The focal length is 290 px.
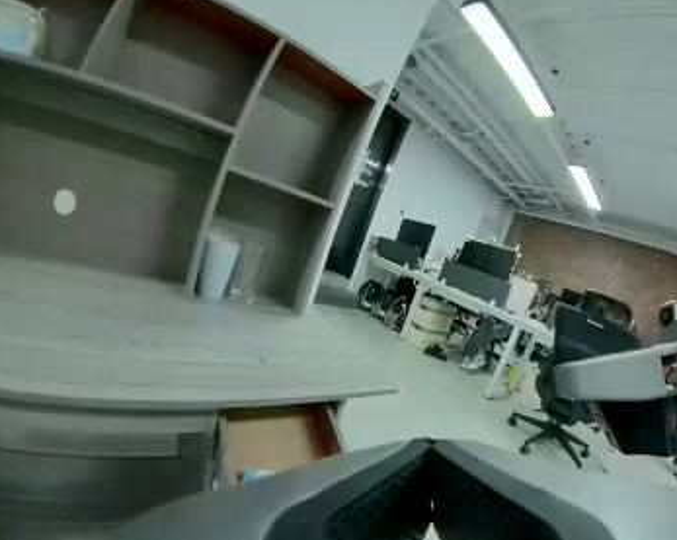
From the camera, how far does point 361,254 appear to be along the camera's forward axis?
13.028 feet

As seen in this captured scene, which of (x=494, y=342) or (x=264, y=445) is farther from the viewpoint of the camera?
(x=494, y=342)

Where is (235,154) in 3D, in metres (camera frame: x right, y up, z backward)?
(-0.244, 0.262, -0.683)

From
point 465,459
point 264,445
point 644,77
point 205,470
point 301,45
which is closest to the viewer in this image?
point 465,459

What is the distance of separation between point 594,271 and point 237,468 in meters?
5.201

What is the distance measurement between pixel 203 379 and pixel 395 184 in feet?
12.804

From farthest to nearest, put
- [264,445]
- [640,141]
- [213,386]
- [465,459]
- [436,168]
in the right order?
[436,168]
[640,141]
[264,445]
[213,386]
[465,459]

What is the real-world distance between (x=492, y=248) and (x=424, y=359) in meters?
1.269

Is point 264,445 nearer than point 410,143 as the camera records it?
Yes

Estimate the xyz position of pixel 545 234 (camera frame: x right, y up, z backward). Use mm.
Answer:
(3585, 708, -4343)

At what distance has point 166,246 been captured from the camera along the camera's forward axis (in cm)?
67.0

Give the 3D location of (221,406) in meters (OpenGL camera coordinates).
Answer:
(-0.149, -0.160, -0.344)

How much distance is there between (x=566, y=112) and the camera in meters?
2.211

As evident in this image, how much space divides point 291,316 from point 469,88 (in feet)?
10.275

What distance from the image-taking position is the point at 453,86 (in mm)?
2689

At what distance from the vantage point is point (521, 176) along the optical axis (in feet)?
12.674

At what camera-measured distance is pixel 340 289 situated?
3.752 metres

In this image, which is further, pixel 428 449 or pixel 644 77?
pixel 644 77

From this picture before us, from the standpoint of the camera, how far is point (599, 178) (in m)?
2.841

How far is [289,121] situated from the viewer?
0.717 metres

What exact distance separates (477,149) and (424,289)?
8.123 feet

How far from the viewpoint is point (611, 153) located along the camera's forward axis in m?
2.267

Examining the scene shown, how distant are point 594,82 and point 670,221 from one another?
2793 millimetres
